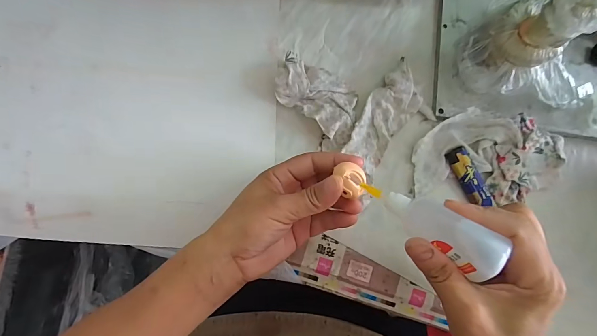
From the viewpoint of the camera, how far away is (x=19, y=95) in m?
0.310

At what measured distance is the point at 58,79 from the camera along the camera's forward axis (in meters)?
0.317

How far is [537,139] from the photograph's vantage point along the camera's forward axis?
1.028 feet

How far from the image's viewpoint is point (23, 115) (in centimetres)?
30.7

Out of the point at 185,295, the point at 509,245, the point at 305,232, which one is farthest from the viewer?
the point at 305,232

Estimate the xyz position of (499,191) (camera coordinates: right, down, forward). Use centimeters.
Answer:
(20.0, 2.4, 31.5)

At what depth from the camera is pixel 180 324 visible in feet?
0.846

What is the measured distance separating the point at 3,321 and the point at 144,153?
0.398m

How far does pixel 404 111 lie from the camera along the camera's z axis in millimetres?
332

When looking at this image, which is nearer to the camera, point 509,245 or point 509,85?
point 509,245

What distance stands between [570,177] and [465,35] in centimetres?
18.5

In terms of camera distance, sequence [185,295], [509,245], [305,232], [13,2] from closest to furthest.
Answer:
[509,245] < [185,295] < [305,232] < [13,2]

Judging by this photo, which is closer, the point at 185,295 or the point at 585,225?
the point at 185,295

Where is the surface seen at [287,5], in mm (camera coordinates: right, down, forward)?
(-12, -176, 344)

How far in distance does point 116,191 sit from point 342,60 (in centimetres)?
26.7

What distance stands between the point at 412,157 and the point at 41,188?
36.4 cm

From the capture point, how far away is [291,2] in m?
0.345

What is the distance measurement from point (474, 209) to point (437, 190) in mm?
114

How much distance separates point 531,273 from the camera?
0.195 m

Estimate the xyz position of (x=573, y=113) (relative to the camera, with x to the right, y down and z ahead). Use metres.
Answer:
(0.289, -0.057, 0.333)

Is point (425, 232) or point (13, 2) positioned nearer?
point (425, 232)

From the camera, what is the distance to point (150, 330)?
25.2cm

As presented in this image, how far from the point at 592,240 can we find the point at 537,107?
0.481 feet
